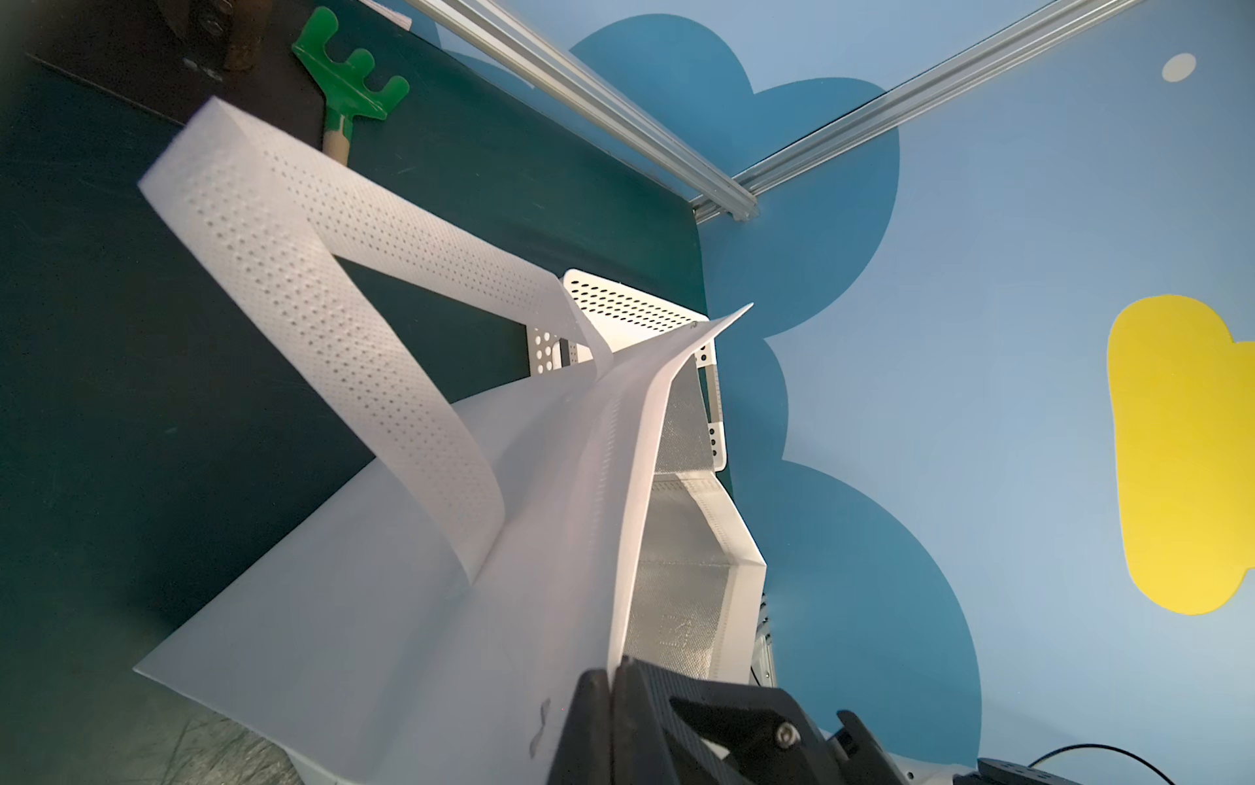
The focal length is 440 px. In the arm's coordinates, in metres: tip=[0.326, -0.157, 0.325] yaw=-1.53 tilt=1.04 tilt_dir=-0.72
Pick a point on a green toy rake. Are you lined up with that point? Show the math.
Green toy rake: pixel (342, 77)
Where the gripper would land if lowered vertically: (574, 654)
Error right in the image ≈ -0.004 m
Error up in the image ≈ 0.344 m
Image right, in the arm's axes = (cos(yaw), sin(yaw)) = (cos(-1.53), sin(-1.53)) = (0.041, -0.999)
Image up, in the arm's axes = (-sin(yaw), cos(yaw)) = (0.999, 0.041)
Move = error right × image right + error up × image up = -0.004 × (0.041, -0.999) + 0.344 × (0.999, 0.041) = (0.343, 0.018) m
Target = tip + move = (0.326, -0.157) + (0.343, 0.018) = (0.669, -0.139) m
Length of the move = √(0.343² + 0.018²) = 0.343 m
Lined up (within 0.02 m)? 0.343 ≥ 0.02, so no
